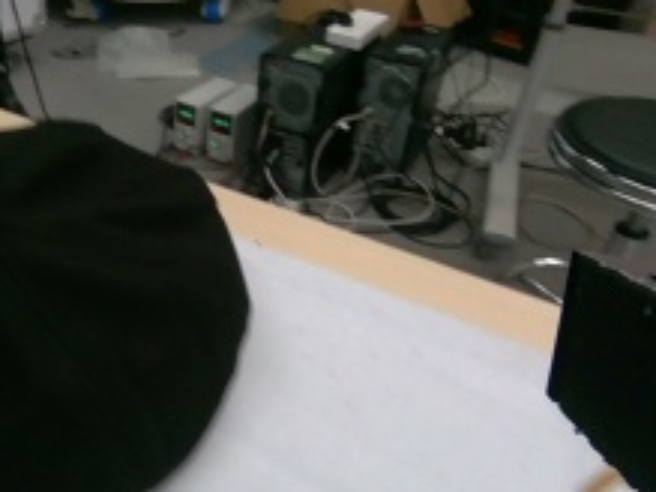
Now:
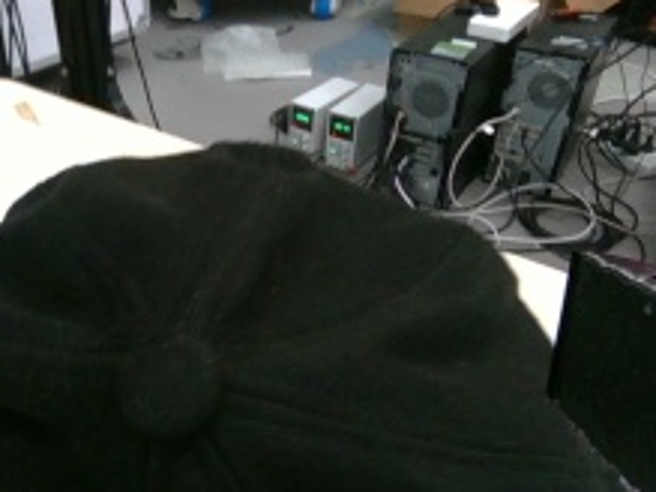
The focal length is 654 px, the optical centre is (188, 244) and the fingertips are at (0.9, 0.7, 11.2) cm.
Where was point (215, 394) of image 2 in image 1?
out of view
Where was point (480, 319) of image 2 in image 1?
[169, 214]
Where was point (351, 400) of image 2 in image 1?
[69, 241]
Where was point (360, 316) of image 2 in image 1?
[88, 208]
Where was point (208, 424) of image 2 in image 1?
out of view
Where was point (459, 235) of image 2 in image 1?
[178, 174]
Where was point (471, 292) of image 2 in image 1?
[166, 200]
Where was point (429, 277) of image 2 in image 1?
[142, 195]
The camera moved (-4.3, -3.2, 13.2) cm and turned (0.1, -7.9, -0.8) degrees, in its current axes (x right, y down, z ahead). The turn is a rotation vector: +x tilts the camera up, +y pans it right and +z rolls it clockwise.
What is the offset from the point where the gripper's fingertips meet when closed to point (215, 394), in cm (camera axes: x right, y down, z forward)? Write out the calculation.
Match in image 1: out of view, so can't triangulate
Estimated depth ≈ 11.9 cm
Right of the camera = (x − centre x) × depth ÷ focal length = (215 − 188) × 11.9 ÷ 654 = 0.5 cm
Down from the camera = (y − centre y) × depth ÷ focal length = (394 − 244) × 11.9 ÷ 654 = 2.7 cm
From the fingertips = (right, down, depth) − fingertips = (0.5, 2.7, 11.9) − (0.9, 0.7, 11.2) = (-0.4, 2.0, 0.7) cm
Between the fingers? no
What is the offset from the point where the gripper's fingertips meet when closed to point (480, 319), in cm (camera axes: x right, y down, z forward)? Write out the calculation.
Match in image 1: (169, 214)
Lens distortion: small
With the camera's turn undone = (169, 214) rotated by (-0.1, 7.9, 0.8) degrees = (260, 215)
Shift in x = 260 − 480 = -220 px
Pixels from centre = 260 − 188 = 72 px
Depth = (focal length × move right − pixels from centre × move ahead) ÷ shift = (654 × (-4.3) − 72 × 13.2) ÷ (-220) = (-2812.2 − 950.4) ÷ (-220) = -3762.6 ÷ (-220) = 17.1 cm
Right of the camera = (x − centre x) × depth ÷ focal length = (480 − 188) × 17.1 ÷ 654 = 7.6 cm
Down from the camera = (y − centre y) × depth ÷ focal length = (319 − 244) × 17.1 ÷ 654 = 2.0 cm
From the fingertips = (right, down, depth) − fingertips = (7.6, 2.0, 17.1) − (0.9, 0.7, 11.2) = (6.7, 1.3, 5.9) cm
Between the fingers? no
